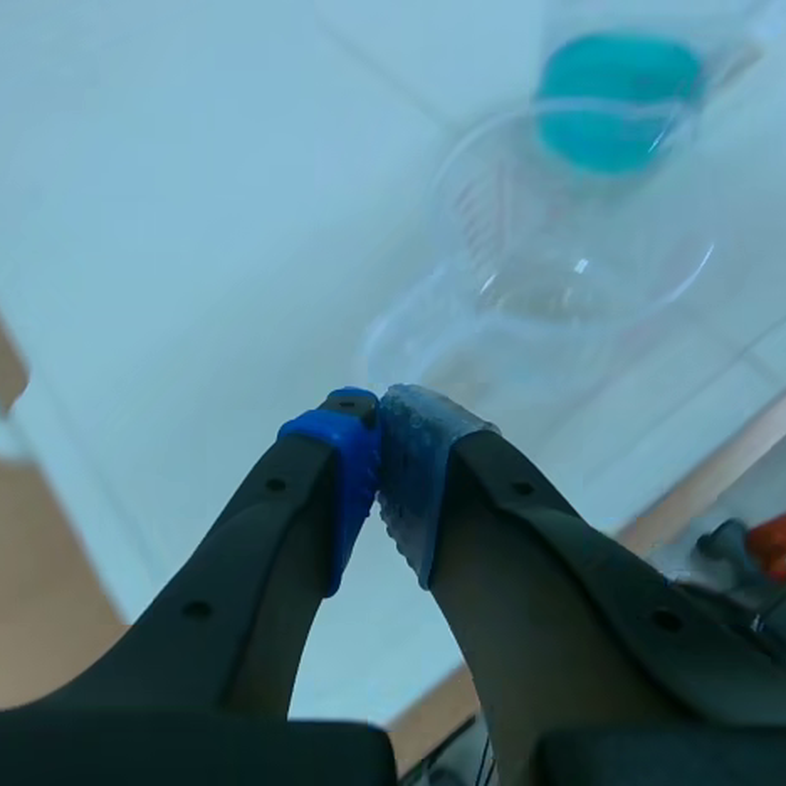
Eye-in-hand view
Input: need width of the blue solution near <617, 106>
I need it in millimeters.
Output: 68 millimeters
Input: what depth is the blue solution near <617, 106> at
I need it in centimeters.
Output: 30.4 centimeters
